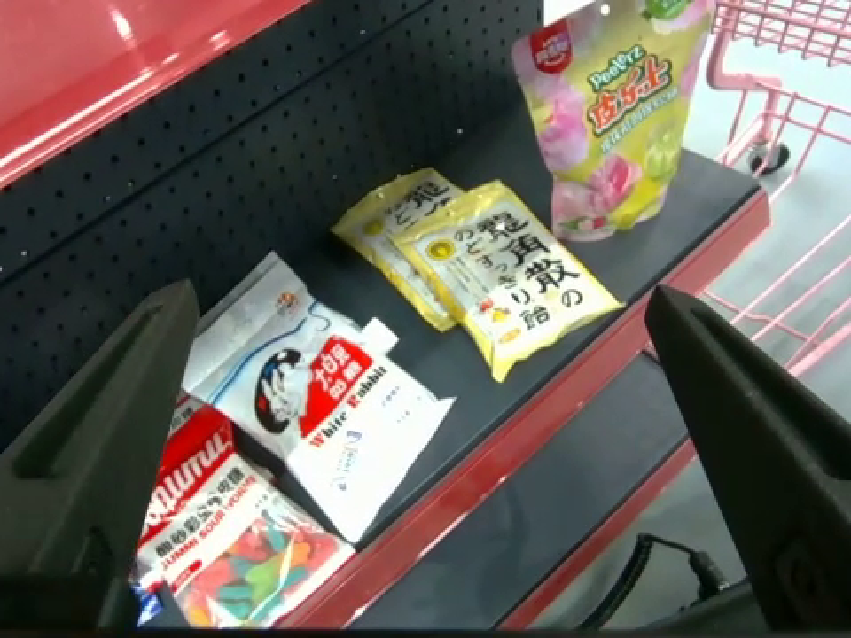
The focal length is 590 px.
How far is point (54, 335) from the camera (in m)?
0.522
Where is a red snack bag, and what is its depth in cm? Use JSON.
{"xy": [234, 548], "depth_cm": 44.6}
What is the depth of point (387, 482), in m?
0.466
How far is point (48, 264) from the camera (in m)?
0.490
